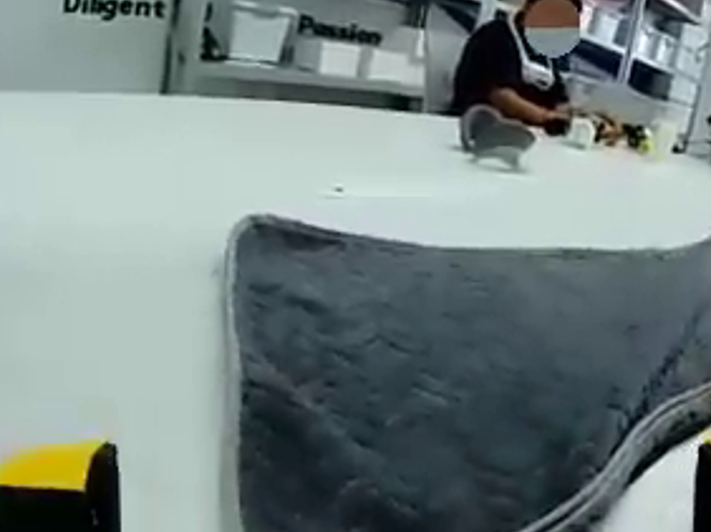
Can you tell how far the spot at (523, 49) is from the camera, in millimeters? Roughly is fine. Answer: Approx. 1603 mm.
The spot at (671, 508) is how far from the spot at (523, 432), in millimeters? Roughly is fine. Answer: Approx. 90 mm.
Depth estimate for the spot at (533, 293), please. Report lengths in millimeters. Roughly is fine. Answer: Approx. 407 mm.
is the camera less than 260 mm away from the spot at (54, 195)
True or false? Answer: False.
What's the distance to the spot at (523, 432) from the camera position, in millimeters? Roughly is fine. Answer: Approx. 250 mm.
